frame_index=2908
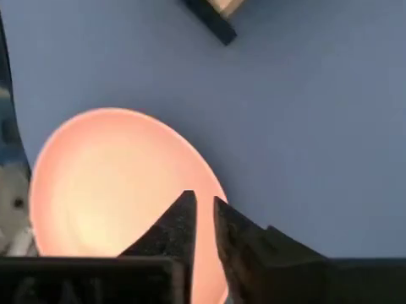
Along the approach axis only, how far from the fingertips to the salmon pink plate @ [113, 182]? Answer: 0.126 m.
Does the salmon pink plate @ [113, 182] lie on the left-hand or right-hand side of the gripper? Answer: Left.
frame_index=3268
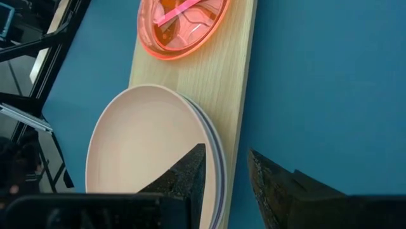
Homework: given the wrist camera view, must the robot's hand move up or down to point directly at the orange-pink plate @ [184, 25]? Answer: Up.
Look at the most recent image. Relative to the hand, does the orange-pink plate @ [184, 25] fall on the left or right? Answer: Left.
